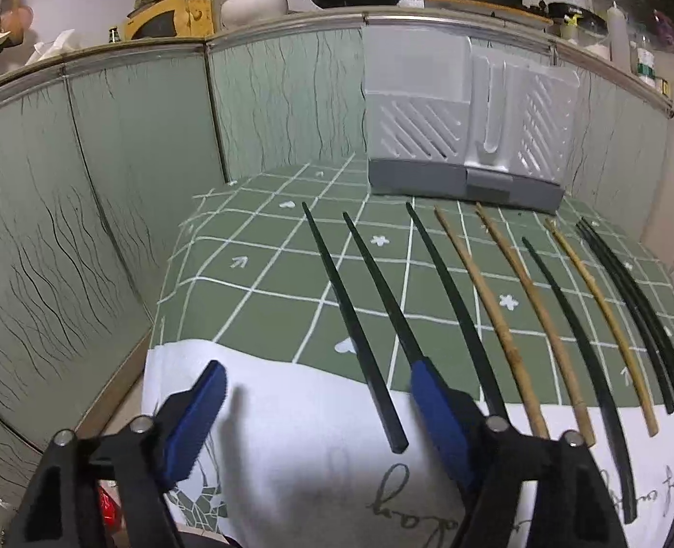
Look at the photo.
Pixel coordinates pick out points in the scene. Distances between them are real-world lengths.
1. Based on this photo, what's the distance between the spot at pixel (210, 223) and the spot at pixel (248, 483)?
23.5 centimeters
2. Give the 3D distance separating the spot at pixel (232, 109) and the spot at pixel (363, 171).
58.1 centimeters
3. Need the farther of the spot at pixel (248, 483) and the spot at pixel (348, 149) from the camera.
the spot at pixel (348, 149)
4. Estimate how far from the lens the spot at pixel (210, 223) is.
26.6 centimeters
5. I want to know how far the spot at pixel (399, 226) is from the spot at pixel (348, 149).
54.5 centimeters
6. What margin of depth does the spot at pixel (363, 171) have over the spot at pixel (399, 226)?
12.0 centimeters
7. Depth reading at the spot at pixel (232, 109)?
71.4 centimeters
